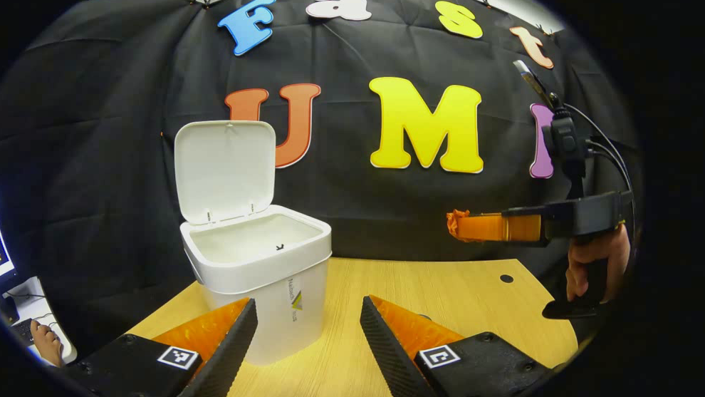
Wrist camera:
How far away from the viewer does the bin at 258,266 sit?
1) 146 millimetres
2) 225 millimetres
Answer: 2) 225 millimetres
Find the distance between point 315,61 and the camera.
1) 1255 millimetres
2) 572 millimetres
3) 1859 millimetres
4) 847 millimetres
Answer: 2) 572 millimetres
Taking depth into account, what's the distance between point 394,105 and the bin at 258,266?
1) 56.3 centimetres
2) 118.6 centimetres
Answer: 1) 56.3 centimetres
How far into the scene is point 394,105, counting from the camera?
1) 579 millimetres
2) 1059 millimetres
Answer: 1) 579 millimetres
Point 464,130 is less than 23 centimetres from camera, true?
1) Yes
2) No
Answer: 2) No
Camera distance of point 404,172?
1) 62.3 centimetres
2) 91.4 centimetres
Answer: 1) 62.3 centimetres
